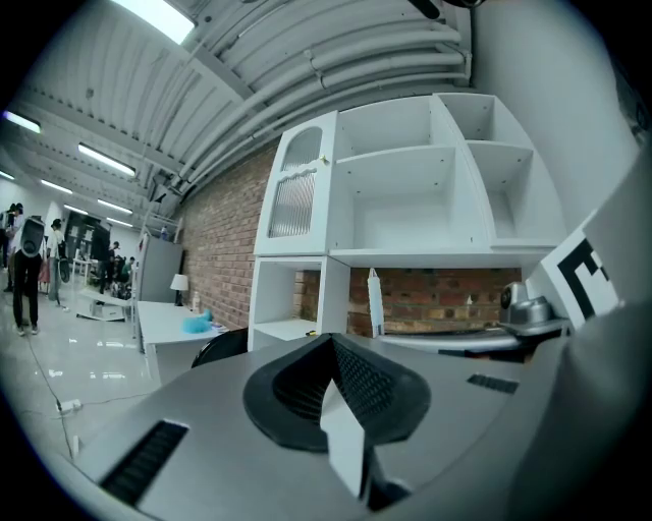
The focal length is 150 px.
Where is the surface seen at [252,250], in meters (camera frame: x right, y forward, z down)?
(-0.545, 1.046, -0.047)

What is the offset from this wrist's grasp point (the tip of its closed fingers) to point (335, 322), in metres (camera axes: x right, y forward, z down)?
(0.018, 0.360, 0.155)

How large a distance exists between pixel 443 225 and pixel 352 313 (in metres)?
0.53

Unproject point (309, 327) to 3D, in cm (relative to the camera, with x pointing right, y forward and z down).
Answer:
(-7.0, 55.5, 26.8)

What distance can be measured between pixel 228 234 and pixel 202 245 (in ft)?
2.01

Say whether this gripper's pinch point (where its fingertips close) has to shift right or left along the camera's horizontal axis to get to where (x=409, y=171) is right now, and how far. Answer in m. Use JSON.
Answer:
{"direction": "right", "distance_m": 0.278}

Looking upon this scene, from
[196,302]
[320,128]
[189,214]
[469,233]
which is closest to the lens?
[469,233]

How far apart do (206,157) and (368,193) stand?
90.41 inches

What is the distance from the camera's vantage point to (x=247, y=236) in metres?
1.11

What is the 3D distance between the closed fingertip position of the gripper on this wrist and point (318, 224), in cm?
36.1

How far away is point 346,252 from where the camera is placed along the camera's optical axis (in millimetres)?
401

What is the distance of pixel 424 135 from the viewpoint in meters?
0.55

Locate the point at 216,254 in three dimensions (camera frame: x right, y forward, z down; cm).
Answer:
(-105.8, 128.1, -2.2)

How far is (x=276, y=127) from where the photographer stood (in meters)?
1.19

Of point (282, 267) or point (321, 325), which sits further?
point (282, 267)

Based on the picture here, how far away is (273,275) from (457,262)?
0.63 metres

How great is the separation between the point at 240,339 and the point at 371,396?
0.61m

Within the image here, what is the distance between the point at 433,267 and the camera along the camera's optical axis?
0.49 metres

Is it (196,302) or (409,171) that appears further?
(196,302)

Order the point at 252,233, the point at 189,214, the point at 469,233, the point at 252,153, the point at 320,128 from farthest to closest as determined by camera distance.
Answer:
the point at 189,214, the point at 252,153, the point at 252,233, the point at 320,128, the point at 469,233

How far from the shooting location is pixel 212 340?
39.8 cm

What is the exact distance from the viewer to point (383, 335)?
4.69 inches

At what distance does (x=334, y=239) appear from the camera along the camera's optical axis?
1.534 feet

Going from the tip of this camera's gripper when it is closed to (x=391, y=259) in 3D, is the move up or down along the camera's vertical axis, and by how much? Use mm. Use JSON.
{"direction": "up", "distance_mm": 46}

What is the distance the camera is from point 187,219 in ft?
6.51

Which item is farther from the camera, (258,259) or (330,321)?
(258,259)

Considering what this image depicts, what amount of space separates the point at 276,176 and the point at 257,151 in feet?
4.20
